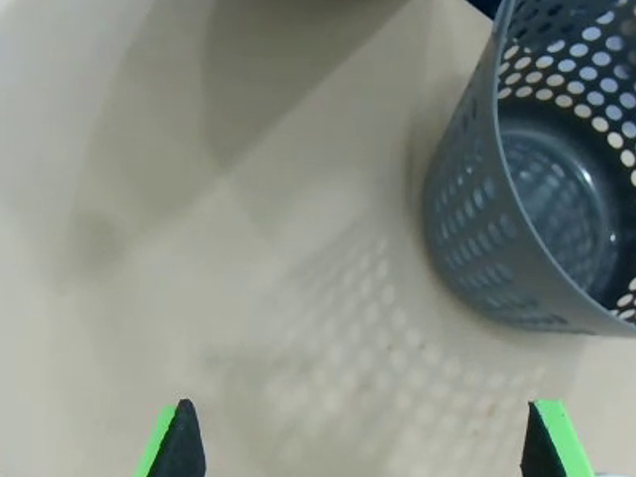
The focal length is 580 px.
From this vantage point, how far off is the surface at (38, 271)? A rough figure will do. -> It's roughly 42 cm from the lens.
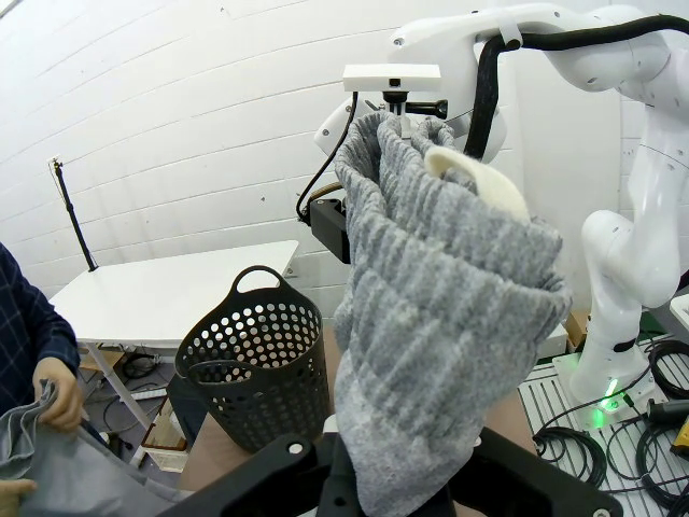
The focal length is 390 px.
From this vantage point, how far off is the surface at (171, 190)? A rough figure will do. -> It's roughly 172 cm from the lens.
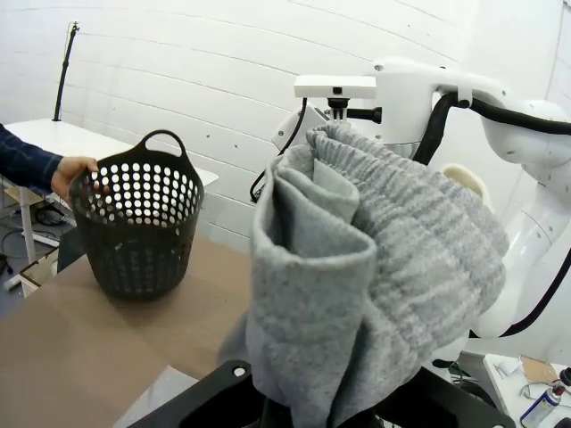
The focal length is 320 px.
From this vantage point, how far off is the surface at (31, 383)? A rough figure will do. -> It's roughly 31 cm from the lens.
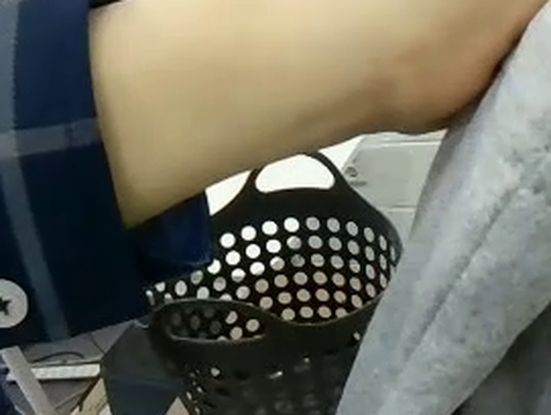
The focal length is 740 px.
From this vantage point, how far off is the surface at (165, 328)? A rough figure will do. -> It's roughly 59 cm from the lens.
